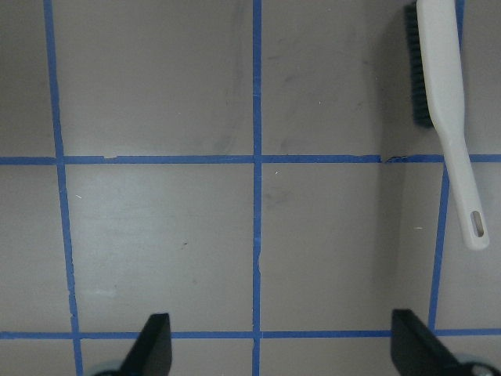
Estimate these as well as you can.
Input: Determine the lateral and vertical displacement of the end effector required to align it with the brush at pixel (x=447, y=95) in the gripper's own frame. Report lengths in millimetres. Roughly is fine.
Output: 198 right; 137 up
Input: Moving forward 600 millimetres along where it's aimed, does the hand stay short of the brush at pixel (x=447, y=95)? (yes/no)
Output: no
